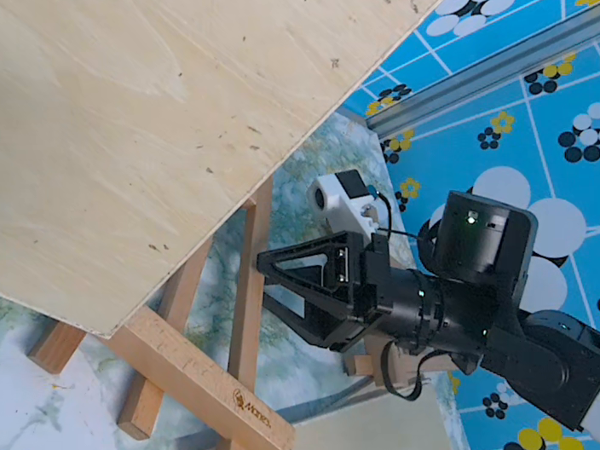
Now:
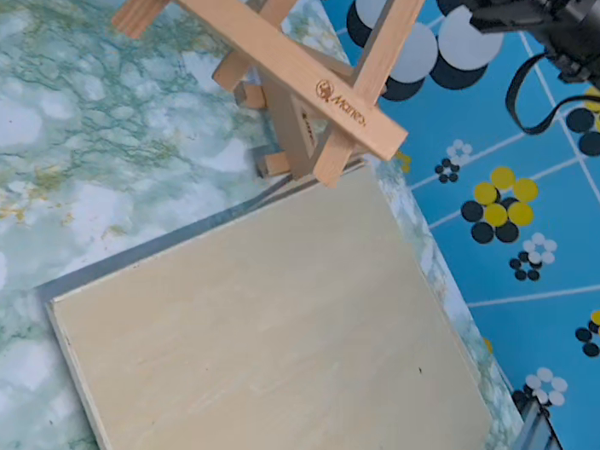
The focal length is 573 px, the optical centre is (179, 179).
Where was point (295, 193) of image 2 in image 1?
[372, 397]
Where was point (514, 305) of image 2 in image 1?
out of view
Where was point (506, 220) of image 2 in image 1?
out of view
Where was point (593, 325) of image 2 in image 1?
out of view
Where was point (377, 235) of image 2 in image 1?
out of view
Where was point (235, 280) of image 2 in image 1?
out of view
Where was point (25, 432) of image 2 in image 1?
out of view
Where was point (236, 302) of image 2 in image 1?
out of view
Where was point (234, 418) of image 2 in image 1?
out of view
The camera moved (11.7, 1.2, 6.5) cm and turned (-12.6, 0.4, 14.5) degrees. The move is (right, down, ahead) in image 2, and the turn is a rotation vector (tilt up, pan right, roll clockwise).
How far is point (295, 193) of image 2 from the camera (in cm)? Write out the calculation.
Match in image 1: (372, 397)
Lens distortion: small, but non-square pixels can throw off triangulation
Depth ≈ 58.0 cm
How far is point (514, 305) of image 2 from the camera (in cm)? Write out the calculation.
Match in image 1: out of view, so can't triangulate
Depth ≈ 76.0 cm
